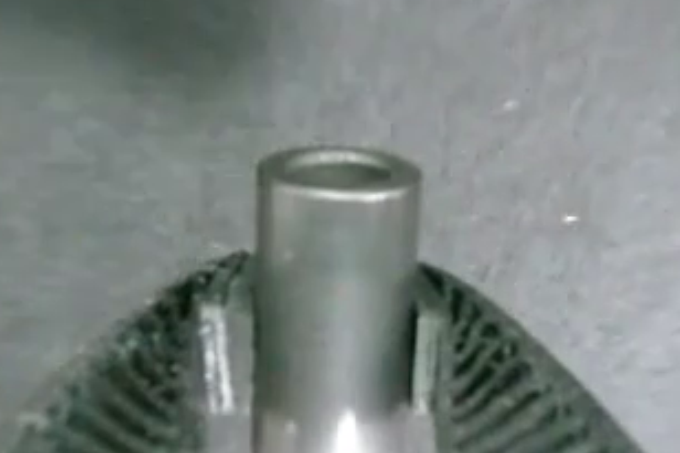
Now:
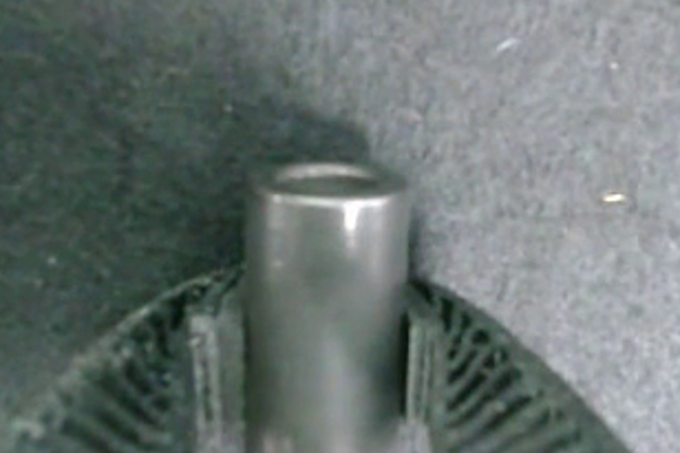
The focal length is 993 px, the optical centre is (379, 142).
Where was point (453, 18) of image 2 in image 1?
[474, 82]
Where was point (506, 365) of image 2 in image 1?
on the gripper
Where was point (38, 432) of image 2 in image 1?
on the gripper
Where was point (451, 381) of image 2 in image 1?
on the gripper
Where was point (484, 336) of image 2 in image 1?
on the gripper
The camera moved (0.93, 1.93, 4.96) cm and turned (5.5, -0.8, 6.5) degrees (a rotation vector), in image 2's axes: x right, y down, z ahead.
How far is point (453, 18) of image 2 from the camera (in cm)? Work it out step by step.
Match in image 1: (474, 82)
Lens distortion: small
With the camera's turn undone = (474, 82) rotated by (-5.5, 0.8, -6.5) degrees = (486, 166)
Disparity in y = 166 - 18 = 148 px
Pixels from centre = 166 - 142 = 24 px
Depth = (focal length * move down - pixels from centre * move ahead) / disparity = (993 * 1.93 - 24 * 4.96) / 148 = (1916.49 - 119.04) / 148 = 1797.45 / 148 = 12.1 cm
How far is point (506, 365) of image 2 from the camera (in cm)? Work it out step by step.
Match in image 1: it moves with the camera, so can't triangulate
Estimated depth ~ 10.7 cm
